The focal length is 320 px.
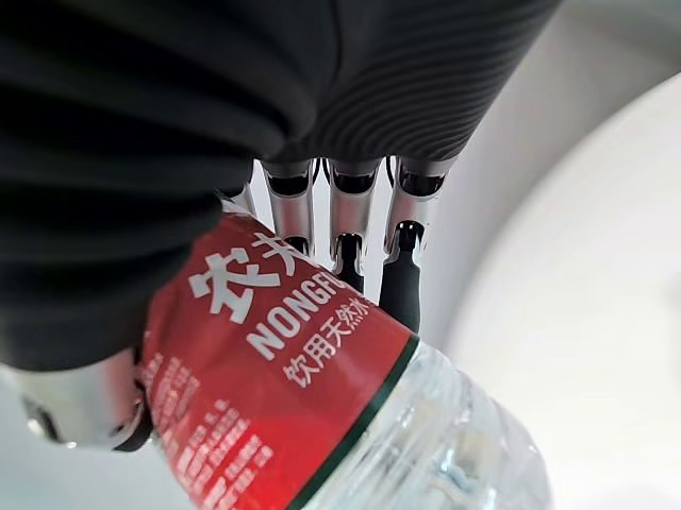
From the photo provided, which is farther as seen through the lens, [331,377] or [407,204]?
[407,204]

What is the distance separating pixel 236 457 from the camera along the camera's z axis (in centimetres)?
6.3

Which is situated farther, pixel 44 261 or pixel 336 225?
pixel 336 225

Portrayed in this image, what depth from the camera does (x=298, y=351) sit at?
0.07m

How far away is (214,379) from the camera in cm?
6.6

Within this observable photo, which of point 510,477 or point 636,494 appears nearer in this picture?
point 510,477

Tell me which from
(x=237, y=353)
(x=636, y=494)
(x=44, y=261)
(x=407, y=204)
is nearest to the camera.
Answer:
(x=44, y=261)

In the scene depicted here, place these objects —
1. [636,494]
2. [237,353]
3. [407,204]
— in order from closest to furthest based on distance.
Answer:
[237,353], [407,204], [636,494]

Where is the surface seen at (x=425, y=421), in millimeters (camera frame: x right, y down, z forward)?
(20, 32, 68)

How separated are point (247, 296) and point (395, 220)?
85 millimetres

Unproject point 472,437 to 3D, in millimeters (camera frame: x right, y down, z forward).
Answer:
(31, 37, 70)

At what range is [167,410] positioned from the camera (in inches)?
2.70

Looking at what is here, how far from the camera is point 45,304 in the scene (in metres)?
0.05

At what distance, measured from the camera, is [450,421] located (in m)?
0.07

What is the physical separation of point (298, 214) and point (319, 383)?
9.0cm

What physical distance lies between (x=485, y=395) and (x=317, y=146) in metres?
0.07

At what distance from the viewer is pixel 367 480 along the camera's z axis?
6.2 centimetres

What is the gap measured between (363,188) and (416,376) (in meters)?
0.09

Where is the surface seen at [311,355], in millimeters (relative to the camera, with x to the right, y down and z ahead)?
(-4, 19, 70)

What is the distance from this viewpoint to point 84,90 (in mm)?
38

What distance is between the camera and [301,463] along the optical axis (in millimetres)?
61

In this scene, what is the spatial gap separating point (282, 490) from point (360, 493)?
0.01 metres

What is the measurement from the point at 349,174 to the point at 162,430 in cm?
9.9
